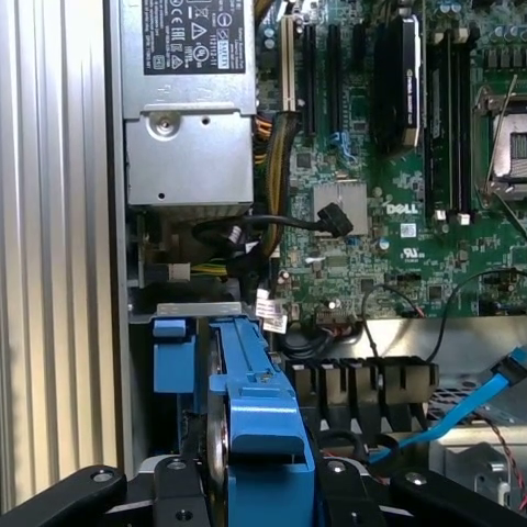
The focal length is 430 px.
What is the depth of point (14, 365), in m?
0.39
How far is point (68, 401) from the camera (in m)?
0.39
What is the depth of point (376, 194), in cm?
36.3
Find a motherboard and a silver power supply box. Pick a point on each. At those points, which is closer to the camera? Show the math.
Motherboard: at (444, 175), depth ≈ 33.9 cm
Silver power supply box: at (187, 68), depth ≈ 21.3 cm
Comparison: 21.3 < 33.9
Answer: silver power supply box
